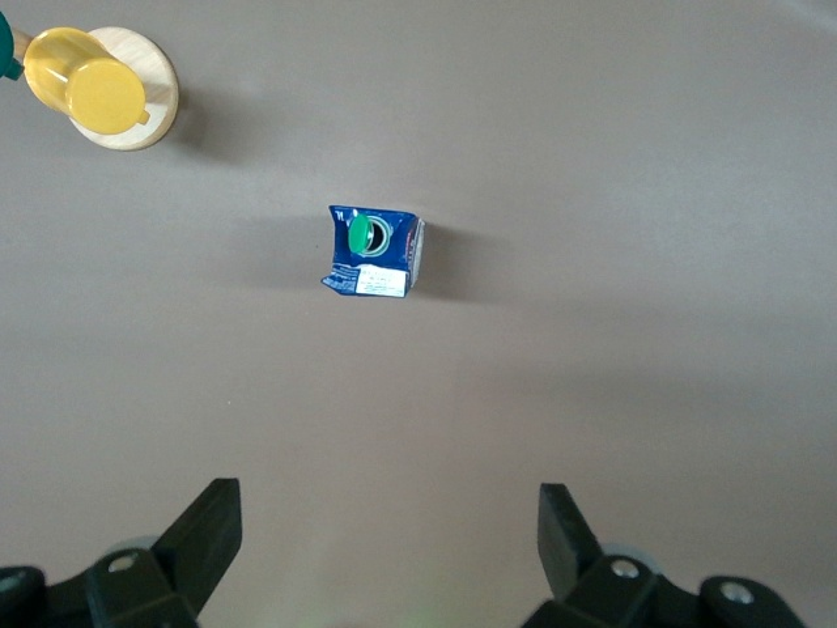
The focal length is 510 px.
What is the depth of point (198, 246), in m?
0.60
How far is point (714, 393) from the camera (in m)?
0.62
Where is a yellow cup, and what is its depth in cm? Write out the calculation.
Location: (73, 75)
Edges: (62, 112), (110, 56)
Apparent size = sqrt((110 - 62)**2 + (112 - 56)**2) = 74 px
Real size ~ 6.4 cm
Distance = focal length * real size / apparent size = 510 * 6.4 / 74 = 44.1 cm
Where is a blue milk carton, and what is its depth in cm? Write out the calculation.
Location: (379, 242)
Edges: (369, 295), (378, 210)
Apparent size = sqrt((378 - 369)**2 + (295 - 210)**2) = 85 px
Real size ~ 6.9 cm
Distance = focal length * real size / apparent size = 510 * 6.9 / 85 = 41.4 cm
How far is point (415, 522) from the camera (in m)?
0.65
